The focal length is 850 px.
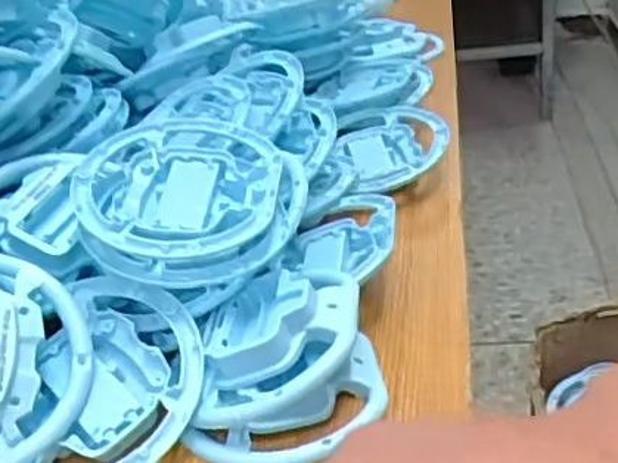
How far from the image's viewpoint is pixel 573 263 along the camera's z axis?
184.5 centimetres

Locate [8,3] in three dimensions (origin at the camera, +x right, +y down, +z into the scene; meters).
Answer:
(-0.180, -0.136, 0.509)

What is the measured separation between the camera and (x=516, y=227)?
77.23 inches

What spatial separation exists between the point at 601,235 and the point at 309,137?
4.648 ft

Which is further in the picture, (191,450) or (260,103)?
(260,103)

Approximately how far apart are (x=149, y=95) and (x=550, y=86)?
7.234 feet

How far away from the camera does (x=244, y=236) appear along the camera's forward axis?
1.319 feet

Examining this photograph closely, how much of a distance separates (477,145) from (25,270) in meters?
1.968

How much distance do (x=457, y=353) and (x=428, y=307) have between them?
46 mm

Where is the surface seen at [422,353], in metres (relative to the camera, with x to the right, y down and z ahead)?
(0.057, 0.061, 0.423)

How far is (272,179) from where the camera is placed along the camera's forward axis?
43.0 centimetres

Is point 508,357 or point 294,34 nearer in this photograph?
point 294,34

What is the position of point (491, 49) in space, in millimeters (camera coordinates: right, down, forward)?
(468, -466, 2162)

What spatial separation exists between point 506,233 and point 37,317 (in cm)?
167.8

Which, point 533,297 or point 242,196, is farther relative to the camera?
point 533,297

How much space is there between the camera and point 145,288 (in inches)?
15.86

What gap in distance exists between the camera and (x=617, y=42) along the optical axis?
259.9 cm

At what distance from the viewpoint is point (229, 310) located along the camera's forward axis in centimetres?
41.6

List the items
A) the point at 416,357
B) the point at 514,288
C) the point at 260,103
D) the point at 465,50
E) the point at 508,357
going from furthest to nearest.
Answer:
1. the point at 465,50
2. the point at 514,288
3. the point at 508,357
4. the point at 260,103
5. the point at 416,357

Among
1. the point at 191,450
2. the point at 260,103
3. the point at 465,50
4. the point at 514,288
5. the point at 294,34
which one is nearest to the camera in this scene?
the point at 191,450

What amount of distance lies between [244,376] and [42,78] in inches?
8.16

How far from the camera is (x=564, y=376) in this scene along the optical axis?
97.1 centimetres

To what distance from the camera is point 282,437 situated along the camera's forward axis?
37.9cm
